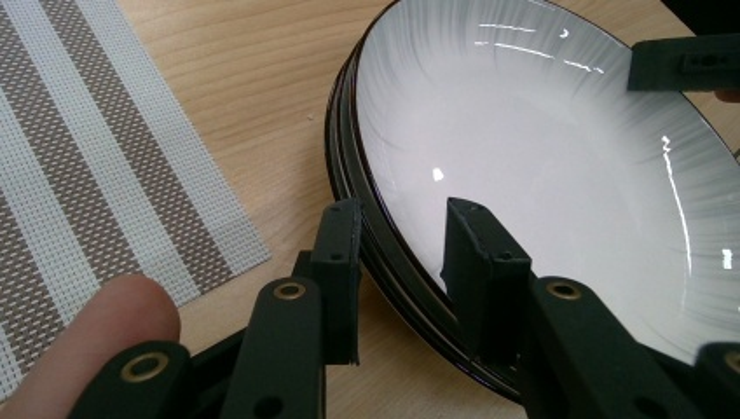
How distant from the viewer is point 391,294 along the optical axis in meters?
0.093

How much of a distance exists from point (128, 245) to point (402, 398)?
0.339ft

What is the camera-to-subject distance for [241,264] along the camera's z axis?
5.09 inches

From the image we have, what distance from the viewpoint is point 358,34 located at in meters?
0.203

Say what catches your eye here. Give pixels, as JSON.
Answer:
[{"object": "inner slope", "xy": [405, 224]}]

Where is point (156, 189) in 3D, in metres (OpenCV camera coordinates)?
(-0.074, -0.007, 0.130)

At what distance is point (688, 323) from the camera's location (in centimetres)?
16.6

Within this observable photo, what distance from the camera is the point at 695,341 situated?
0.160 meters

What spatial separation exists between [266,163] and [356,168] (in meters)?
0.066

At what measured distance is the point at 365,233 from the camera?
9.4cm

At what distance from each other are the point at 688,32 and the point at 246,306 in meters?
0.481

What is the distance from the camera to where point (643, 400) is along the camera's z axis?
4.7 centimetres

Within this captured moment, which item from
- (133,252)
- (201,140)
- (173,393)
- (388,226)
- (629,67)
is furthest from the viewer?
(629,67)

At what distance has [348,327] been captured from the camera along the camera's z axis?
0.074 m

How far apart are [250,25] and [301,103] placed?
49mm

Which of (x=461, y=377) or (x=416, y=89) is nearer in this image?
(x=461, y=377)

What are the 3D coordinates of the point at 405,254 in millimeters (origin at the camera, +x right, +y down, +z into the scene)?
(8, 10, 88)

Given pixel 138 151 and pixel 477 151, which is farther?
pixel 477 151
